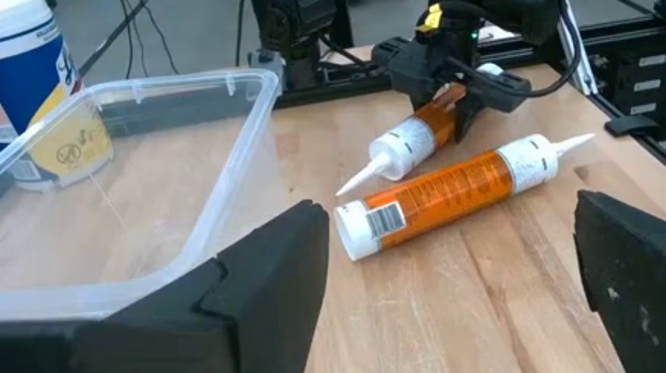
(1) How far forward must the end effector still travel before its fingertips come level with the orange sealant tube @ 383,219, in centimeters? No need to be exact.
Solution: About 27 cm, forward only.
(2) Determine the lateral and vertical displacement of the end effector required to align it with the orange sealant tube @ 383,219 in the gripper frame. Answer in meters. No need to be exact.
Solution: Move the gripper 0.03 m to the left and 0.17 m down.
